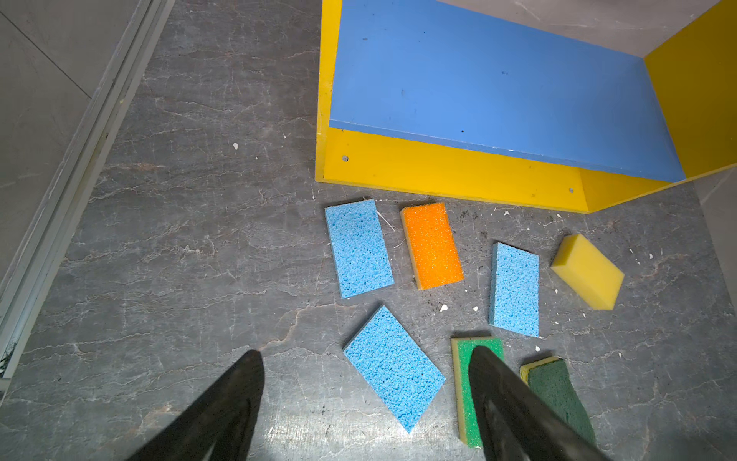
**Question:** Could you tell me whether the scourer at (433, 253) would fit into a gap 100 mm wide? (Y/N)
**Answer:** Y.

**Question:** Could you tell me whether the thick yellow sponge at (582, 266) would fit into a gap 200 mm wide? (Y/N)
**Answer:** Y.

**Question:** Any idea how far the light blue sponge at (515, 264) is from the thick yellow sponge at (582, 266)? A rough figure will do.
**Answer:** Approximately 113 mm.

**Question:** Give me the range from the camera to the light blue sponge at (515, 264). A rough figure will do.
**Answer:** Approximately 409 mm.

